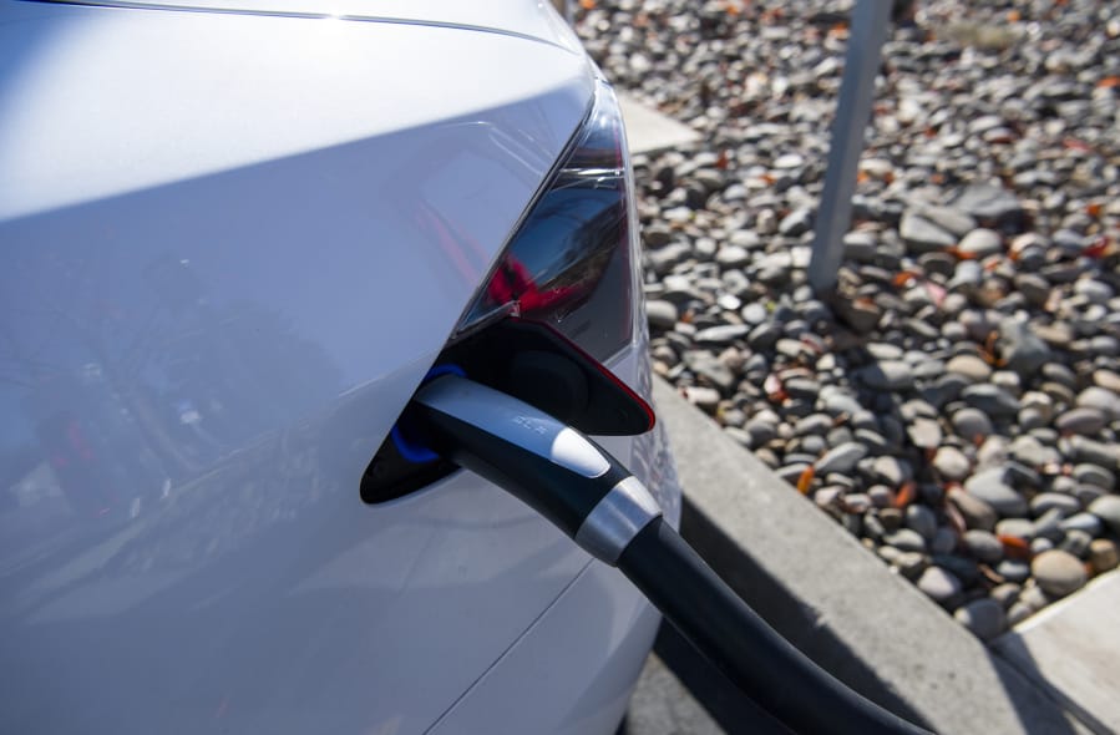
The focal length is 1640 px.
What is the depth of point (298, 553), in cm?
92.2
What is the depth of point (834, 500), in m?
1.950
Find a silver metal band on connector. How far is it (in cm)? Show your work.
Position in the image: (617, 520)
Endpoints: (588, 552), (645, 488)
Size in pixels = √((645 − 588)² + (552 − 488)²) = 86 px
True size ≈ 5.0 cm
Depth = focal length × true size ÷ size in pixels = 1640 × 5.0 ÷ 86 = 95.3 cm
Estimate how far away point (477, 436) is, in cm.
96.9
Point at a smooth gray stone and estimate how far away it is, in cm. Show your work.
Position in the image: (997, 492)
Endpoints: (973, 475), (1025, 512)
Size in pixels = √((1025 − 973)² + (512 − 475)²) = 64 px
True size ≈ 7.7 cm
Depth = focal length × true size ÷ size in pixels = 1640 × 7.7 ÷ 64 = 197.3 cm
